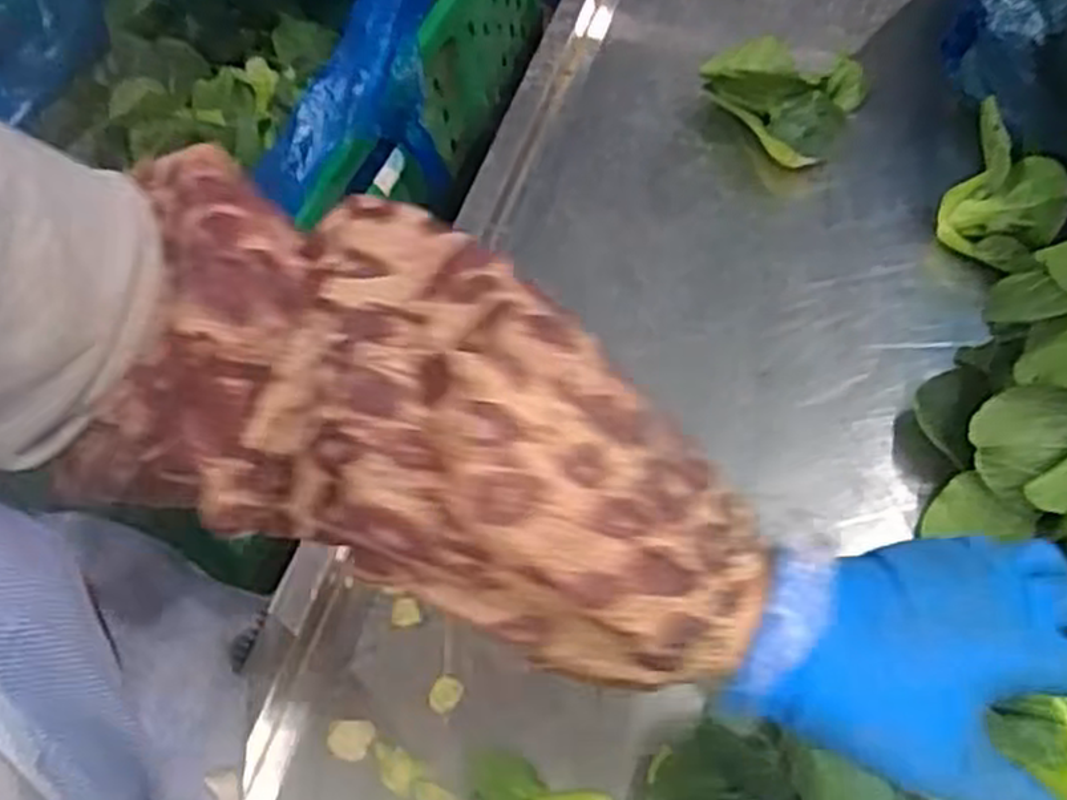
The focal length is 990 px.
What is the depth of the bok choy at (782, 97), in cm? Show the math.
Endpoints: (702, 89), (866, 89)
Real span ~ 10.2 cm
Span in the image = 866 - 702 = 164 px
Distance = focal length * real span / span in the image = 990 * 10.2 / 164 = 61.6 cm
